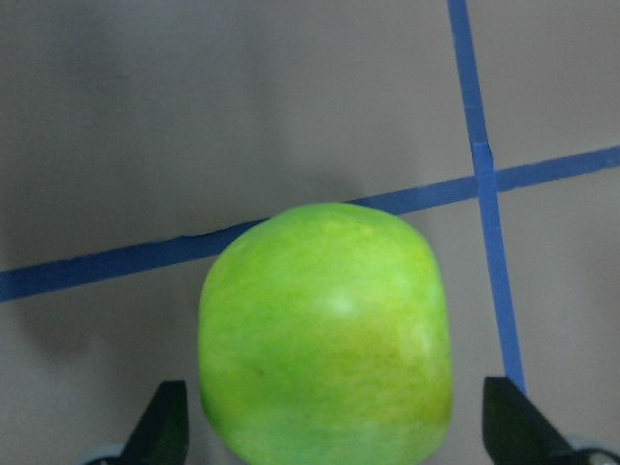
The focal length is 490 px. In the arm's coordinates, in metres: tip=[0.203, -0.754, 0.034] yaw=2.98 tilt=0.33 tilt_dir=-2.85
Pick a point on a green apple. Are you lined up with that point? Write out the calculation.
Green apple: pixel (325, 355)
Where the gripper would land: (331, 389)
Error right in the picture ≈ -0.018 m
Error up in the picture ≈ 0.022 m
Picture right, in the arm's axes = (cos(yaw), sin(yaw)) = (cos(2.98), sin(2.98)) = (-0.987, 0.161)
Picture up, in the arm's axes = (-sin(yaw), cos(yaw)) = (-0.161, -0.987)
Move = error right · picture right + error up · picture up = -0.018 · (-0.987, 0.161) + 0.022 · (-0.161, -0.987) = (0.014, -0.025) m
Goal = tip + move = (0.203, -0.754) + (0.014, -0.025) = (0.217, -0.779) m
Distance to move = √(0.014² + (-0.025)²) = 0.029 m
Lined up (within 0.02 m)? 0.029 ≥ 0.02, so no
